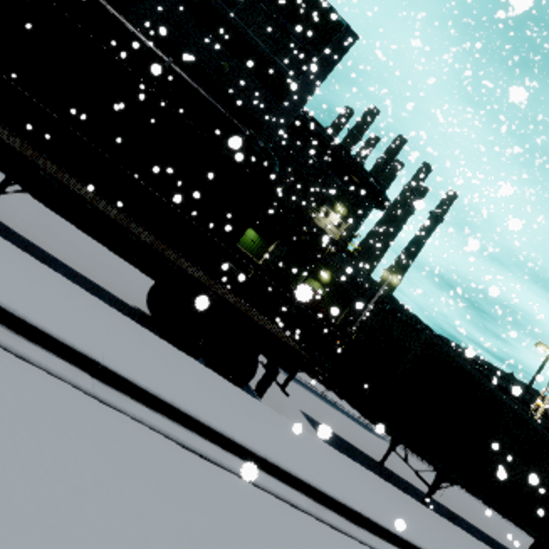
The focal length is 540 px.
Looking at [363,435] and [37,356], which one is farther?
[363,435]

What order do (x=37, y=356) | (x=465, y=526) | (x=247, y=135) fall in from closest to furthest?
(x=37, y=356)
(x=465, y=526)
(x=247, y=135)

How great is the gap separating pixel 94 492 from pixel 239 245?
31873 millimetres

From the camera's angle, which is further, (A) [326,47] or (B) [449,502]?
(A) [326,47]

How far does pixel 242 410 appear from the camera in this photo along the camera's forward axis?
31.7 feet

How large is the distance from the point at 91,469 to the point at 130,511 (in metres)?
0.53

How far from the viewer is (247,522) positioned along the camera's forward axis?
6.55 metres

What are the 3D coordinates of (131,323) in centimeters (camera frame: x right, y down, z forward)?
(-243, 75, 970)

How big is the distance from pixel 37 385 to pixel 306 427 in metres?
10.0

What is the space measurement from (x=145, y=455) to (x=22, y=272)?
3414 mm

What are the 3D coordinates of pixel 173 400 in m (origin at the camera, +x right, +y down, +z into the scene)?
(-1.29, 1.59, 7.47)

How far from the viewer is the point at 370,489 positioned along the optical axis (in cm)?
1110

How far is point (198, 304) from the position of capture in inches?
264

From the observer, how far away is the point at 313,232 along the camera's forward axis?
46.7m

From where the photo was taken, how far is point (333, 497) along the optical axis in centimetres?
880

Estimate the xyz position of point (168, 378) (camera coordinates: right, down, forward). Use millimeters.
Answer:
(-1520, 1456, 8323)

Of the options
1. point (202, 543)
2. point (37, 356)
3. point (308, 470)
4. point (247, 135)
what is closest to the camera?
point (202, 543)

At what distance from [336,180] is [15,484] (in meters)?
44.2

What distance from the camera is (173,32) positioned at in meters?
24.1

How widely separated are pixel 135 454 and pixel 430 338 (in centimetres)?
990

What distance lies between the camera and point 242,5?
24881 millimetres

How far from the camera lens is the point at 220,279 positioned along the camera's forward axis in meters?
22.9

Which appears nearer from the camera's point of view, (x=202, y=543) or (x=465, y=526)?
(x=202, y=543)
